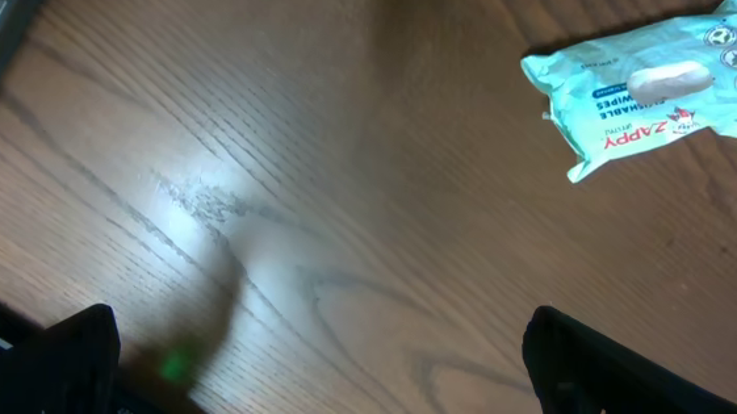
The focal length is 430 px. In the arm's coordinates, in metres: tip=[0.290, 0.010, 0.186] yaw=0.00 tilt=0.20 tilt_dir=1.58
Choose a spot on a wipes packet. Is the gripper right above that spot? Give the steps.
Wipes packet: pixel (639, 86)
Where the gripper would land: (318, 154)
Gap right in the picture: about 0.180 m
Gap up in the picture: about 0.049 m
Picture right, in the arm's axes = (cos(yaw), sin(yaw)) = (cos(0.00), sin(0.00)) = (1.000, 0.000)
Picture up, in the arm's axes = (-sin(yaw), cos(yaw)) = (0.000, 1.000)
Move = gap right * picture right + gap up * picture up = 0.180 * (1.000, 0.000) + 0.049 * (0.000, 1.000) = (0.180, 0.049) m
Goal = tip + move = (0.290, 0.010) + (0.180, 0.049) = (0.470, 0.059) m
Length of the move = sqrt(0.180^2 + 0.049^2) = 0.187 m
Lined up (within 0.02 m)? 0.187 >= 0.02, so no
